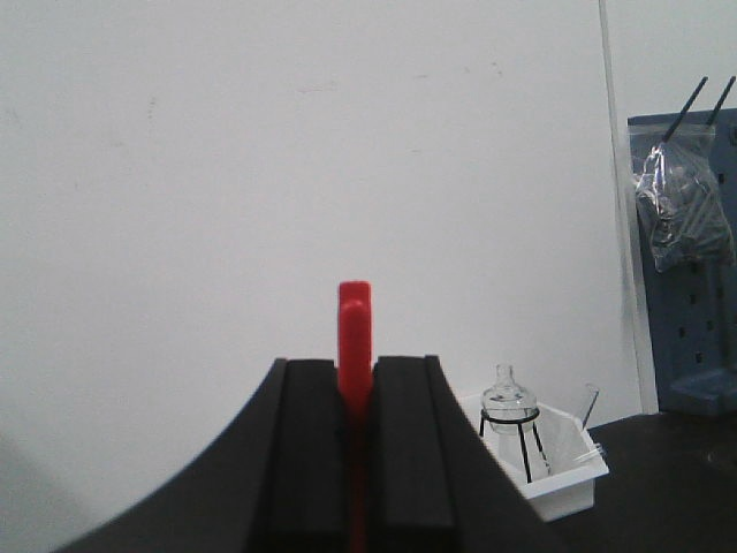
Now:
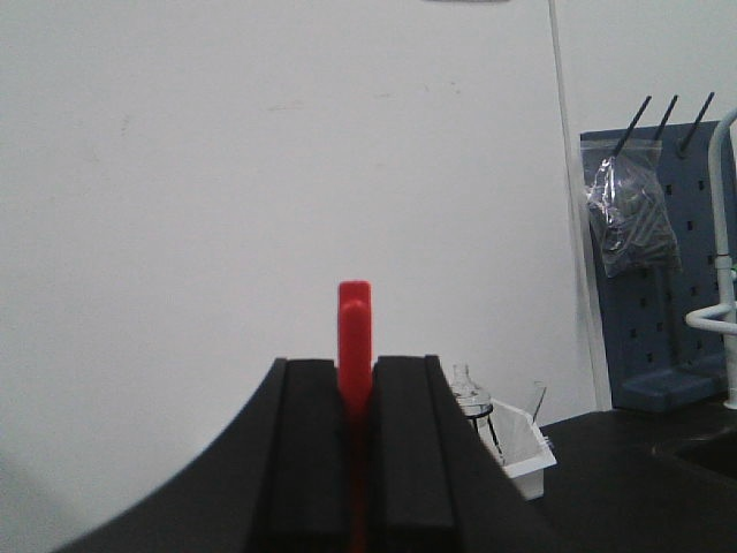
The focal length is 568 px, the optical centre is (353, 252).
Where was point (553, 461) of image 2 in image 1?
[605, 470]
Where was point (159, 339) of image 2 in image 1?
[184, 334]
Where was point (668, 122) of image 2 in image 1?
[723, 106]
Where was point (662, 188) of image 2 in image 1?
[715, 176]
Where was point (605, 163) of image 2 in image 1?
[654, 149]
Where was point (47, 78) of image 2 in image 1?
[67, 57]
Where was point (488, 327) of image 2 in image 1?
[529, 324]
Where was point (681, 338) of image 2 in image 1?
[732, 337]
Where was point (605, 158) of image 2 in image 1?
[654, 144]
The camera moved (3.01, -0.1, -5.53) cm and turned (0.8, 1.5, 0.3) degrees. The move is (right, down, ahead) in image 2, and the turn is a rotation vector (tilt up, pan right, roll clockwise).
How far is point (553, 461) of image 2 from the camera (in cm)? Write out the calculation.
In image 1: (605, 470)
Lens distortion: small
Corrected for the turn = (605, 470) rotated by (-0.8, -1.5, -0.3) degrees = (590, 475)
Shift in x = 590 - 553 = 37 px
Pixels from centre = 590 - 353 = 237 px
Depth = (focal length * move right - pixels from centre * move ahead) / shift = (568 * 3.01 - 237 * (-5.53)) / 37 = (1709.68 - (-1310.61)) / 37 = 3020.29 / 37 = 81.6 cm
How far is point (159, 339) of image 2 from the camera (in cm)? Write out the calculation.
In image 1: (184, 334)
Lens distortion: small
Corrected for the turn = (184, 334) rotated by (-0.8, -1.5, -0.3) degrees = (168, 344)
Shift in x = 168 - 159 = 9 px, too small to triangulate
Estimated depth ≈ 85.7 cm
